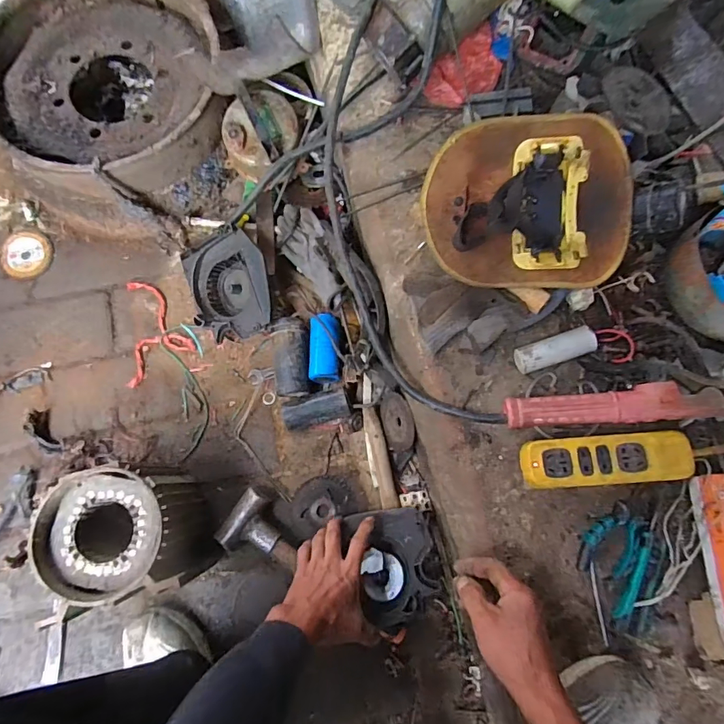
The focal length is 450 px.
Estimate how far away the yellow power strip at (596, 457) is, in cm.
53.9
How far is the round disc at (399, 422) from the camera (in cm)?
68.2
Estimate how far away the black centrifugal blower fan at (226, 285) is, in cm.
73.5
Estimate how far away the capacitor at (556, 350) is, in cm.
57.6
